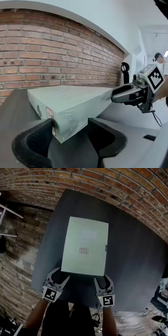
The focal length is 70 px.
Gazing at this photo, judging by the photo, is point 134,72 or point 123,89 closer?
point 123,89

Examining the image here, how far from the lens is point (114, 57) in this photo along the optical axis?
1187 millimetres

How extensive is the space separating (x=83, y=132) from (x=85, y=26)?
946 millimetres

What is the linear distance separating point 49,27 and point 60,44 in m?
0.185

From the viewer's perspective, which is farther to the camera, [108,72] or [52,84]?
[108,72]

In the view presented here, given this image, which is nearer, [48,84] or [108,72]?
[48,84]

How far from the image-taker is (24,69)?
0.391 metres

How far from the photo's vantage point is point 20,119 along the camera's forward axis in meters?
0.151

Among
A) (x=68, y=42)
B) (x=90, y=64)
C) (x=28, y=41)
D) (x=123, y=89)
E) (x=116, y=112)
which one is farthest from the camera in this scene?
(x=90, y=64)

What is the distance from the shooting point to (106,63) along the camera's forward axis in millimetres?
1045

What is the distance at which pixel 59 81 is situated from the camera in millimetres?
612

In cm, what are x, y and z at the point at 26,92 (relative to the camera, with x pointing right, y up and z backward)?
(-39.2, -5.8, -35.9)

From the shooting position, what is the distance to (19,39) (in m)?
0.315

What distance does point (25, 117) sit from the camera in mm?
169

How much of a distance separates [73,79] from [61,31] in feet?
1.626

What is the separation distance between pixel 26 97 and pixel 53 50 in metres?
0.433

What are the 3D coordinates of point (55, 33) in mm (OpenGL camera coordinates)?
(-234, 453, -488)

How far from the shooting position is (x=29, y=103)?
0.254 metres

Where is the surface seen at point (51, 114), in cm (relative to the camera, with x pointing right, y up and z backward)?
(-4.7, -4.6, -8.7)

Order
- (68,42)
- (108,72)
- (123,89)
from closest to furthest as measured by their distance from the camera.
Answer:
(123,89) < (68,42) < (108,72)

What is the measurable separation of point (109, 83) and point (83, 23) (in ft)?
3.236

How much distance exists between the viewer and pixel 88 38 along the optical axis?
2.397ft

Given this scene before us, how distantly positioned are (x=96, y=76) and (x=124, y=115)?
2.312ft
